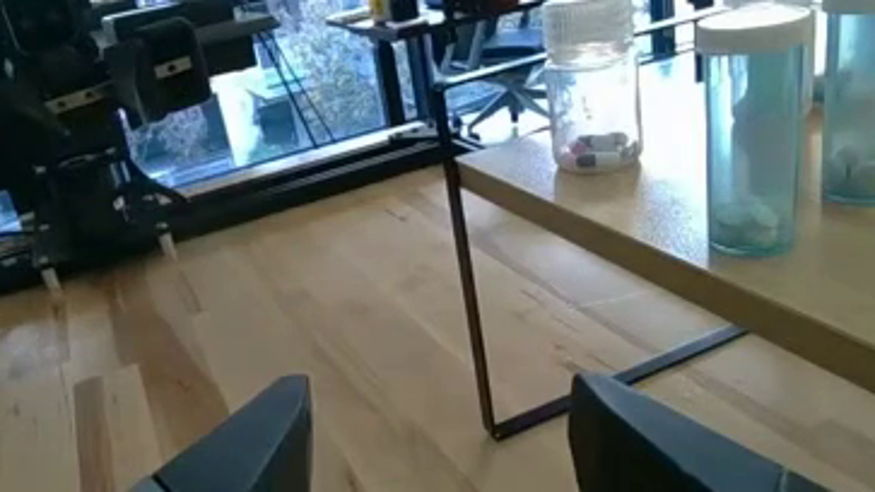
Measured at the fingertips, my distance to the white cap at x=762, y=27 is 134 millimeters.
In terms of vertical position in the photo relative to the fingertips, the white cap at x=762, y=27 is further up.
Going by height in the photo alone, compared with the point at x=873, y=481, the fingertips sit higher.
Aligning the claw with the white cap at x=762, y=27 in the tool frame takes 80 millimeters to the right and 45 millimeters up.
